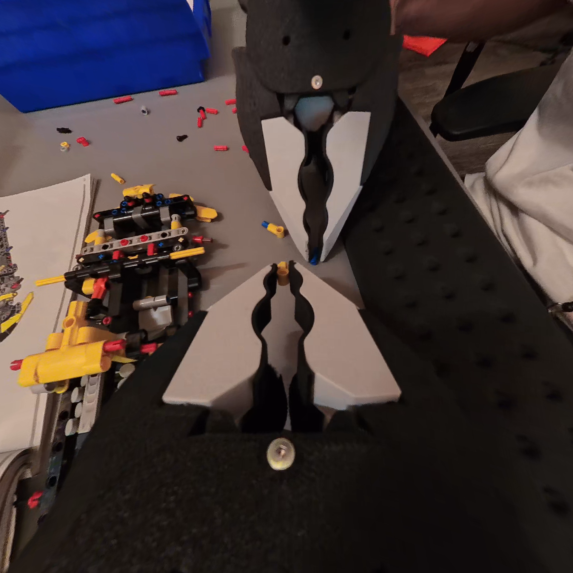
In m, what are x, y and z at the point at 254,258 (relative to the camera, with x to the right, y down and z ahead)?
(-0.028, -0.025, 0.210)

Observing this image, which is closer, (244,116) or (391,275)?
(244,116)

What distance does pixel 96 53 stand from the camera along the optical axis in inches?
11.54

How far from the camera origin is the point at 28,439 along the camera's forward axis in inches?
6.24

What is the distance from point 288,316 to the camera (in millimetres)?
185

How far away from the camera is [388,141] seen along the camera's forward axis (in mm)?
221

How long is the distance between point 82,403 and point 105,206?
203mm

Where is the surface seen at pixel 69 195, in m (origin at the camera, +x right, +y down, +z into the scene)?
(-0.231, -0.097, 0.256)

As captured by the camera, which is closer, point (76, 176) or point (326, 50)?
point (326, 50)

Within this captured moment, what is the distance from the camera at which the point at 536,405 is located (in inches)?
4.98

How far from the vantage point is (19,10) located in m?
0.251

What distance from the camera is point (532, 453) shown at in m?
0.119

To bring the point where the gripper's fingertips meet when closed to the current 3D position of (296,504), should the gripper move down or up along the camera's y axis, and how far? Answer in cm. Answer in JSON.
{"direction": "down", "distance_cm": 5.3}

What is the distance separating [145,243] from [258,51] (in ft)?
0.483

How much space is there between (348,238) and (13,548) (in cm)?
28.6

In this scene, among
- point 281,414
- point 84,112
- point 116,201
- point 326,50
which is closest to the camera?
point 326,50

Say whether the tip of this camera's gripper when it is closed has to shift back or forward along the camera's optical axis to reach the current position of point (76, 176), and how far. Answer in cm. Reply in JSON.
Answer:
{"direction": "forward", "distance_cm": 12.1}

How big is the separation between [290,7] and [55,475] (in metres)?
0.271

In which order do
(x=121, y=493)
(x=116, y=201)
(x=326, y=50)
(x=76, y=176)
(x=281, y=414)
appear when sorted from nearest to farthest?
(x=121, y=493), (x=326, y=50), (x=281, y=414), (x=116, y=201), (x=76, y=176)

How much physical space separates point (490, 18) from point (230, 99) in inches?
10.72

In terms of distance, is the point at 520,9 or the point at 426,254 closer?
the point at 426,254

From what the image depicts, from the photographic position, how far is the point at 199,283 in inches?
7.63

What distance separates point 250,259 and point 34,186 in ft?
0.910

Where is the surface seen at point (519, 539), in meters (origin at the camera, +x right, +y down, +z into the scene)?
(0.041, 0.045, 0.043)

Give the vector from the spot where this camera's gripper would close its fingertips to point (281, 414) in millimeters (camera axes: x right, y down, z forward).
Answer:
(-3, 98, 4)

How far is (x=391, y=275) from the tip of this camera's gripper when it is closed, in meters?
0.077

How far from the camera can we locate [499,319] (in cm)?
14.6
